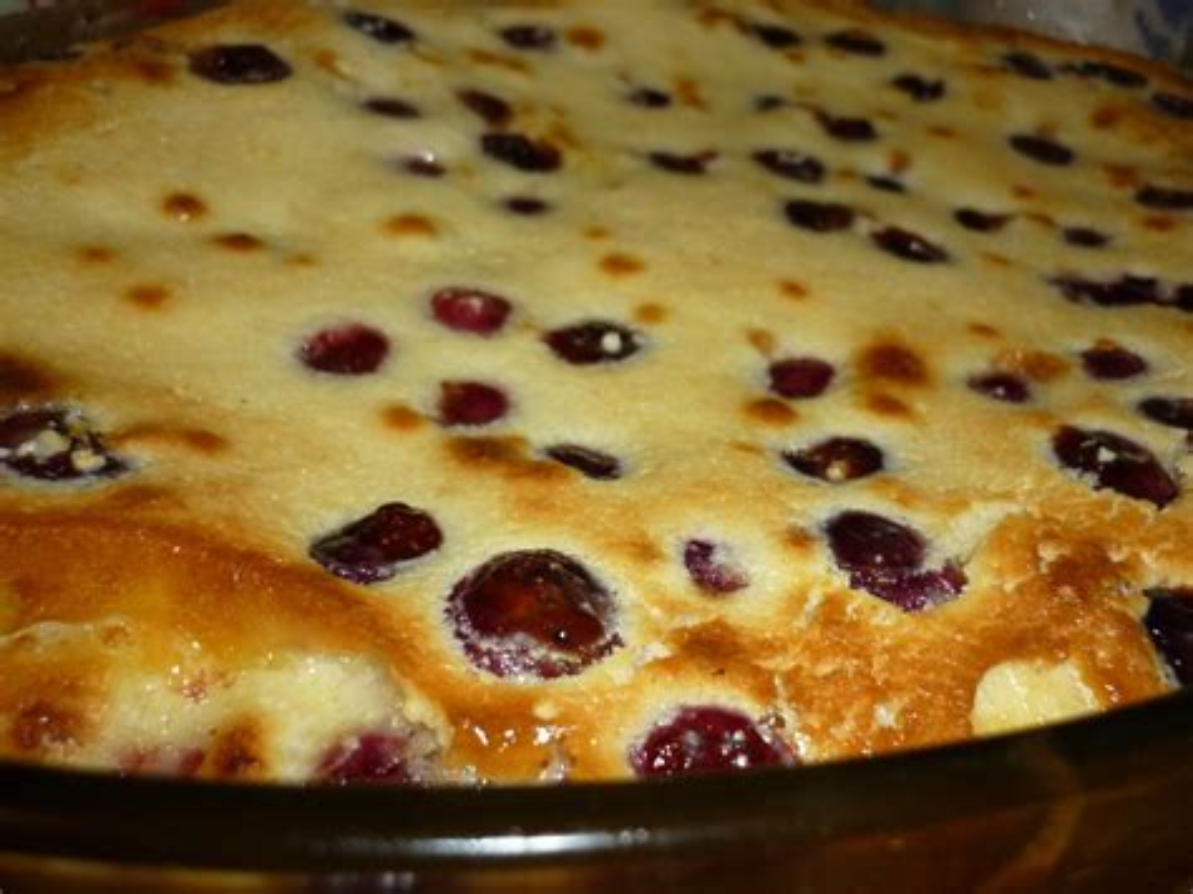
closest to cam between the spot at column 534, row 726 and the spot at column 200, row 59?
spot at column 534, row 726
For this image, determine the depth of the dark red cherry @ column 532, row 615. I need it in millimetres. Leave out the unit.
303
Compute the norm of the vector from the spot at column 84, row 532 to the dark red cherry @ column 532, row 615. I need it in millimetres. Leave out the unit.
55
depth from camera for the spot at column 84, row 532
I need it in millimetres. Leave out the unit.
302
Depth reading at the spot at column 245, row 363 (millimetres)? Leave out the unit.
340
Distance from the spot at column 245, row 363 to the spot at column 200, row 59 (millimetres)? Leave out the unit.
91
